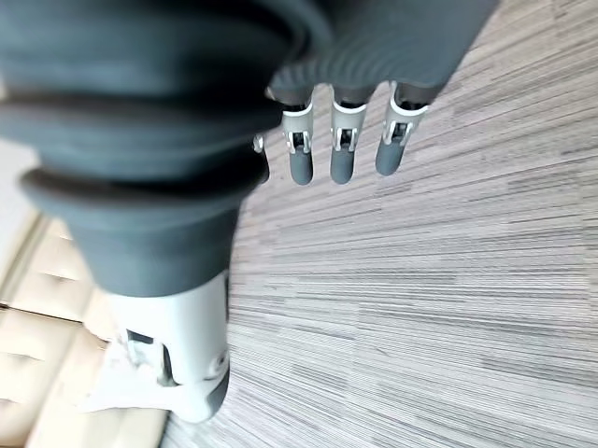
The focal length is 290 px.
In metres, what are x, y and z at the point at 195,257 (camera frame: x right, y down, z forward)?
(-0.018, 0.004, 0.061)

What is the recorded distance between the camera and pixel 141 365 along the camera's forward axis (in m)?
0.081

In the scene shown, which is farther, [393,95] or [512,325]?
[512,325]

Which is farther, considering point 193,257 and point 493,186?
point 493,186

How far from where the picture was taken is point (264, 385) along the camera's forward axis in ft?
3.080

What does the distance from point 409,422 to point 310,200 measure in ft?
2.404

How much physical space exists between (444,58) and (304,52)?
45 mm

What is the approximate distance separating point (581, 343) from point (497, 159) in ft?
1.315

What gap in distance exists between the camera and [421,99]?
0.112m

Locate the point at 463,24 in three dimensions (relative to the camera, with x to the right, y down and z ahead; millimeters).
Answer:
(43, -50, 71)

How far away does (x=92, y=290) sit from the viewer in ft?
5.075

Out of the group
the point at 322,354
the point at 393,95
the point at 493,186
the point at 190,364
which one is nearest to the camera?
the point at 190,364

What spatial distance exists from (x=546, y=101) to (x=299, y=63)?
83.9 centimetres

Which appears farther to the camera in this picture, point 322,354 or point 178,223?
point 322,354

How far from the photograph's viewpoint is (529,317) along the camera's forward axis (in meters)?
0.540

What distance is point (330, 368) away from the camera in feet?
2.617

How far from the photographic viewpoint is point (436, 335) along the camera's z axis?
25.19 inches

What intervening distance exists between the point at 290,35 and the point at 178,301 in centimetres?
5.8

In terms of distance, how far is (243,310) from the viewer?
116.2 centimetres

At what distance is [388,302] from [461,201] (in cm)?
29.6

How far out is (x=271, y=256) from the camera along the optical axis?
116.2cm

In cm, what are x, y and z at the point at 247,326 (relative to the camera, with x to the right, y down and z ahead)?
(-13.8, 33.3, 111.1)

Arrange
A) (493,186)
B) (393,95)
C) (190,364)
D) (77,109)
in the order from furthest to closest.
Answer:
(493,186) > (393,95) > (190,364) > (77,109)
